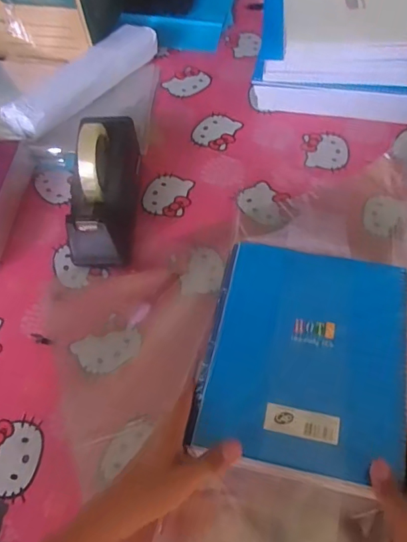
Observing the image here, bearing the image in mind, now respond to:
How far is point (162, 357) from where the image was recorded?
1.942 ft

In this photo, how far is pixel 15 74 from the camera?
96.4 centimetres

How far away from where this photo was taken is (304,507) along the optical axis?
1.605ft

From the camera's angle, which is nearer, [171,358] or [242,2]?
[171,358]

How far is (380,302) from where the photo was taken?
21.55 inches

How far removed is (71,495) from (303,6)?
29.42 inches

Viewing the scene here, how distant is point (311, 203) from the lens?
2.354ft

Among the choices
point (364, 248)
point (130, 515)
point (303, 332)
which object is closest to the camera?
point (130, 515)

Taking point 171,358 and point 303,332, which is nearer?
point 303,332

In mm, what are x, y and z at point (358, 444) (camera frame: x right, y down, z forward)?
(147, 165, 465)

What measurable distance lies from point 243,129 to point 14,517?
0.639 metres

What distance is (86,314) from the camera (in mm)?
626

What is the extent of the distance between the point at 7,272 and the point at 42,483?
0.289 meters

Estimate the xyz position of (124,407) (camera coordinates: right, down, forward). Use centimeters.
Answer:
(-9.1, 15.6, 55.7)

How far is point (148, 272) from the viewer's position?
0.658m

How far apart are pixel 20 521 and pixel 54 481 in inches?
1.91

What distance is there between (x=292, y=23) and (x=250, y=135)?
0.179 m

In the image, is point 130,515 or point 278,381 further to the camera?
point 278,381

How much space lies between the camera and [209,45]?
0.952 m

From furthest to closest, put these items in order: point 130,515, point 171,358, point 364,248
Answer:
point 364,248, point 171,358, point 130,515

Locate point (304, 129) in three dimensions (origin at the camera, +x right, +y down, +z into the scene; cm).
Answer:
(16.8, -23.5, 80.4)

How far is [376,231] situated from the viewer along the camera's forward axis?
26.76 inches

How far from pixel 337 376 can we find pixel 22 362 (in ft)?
1.220
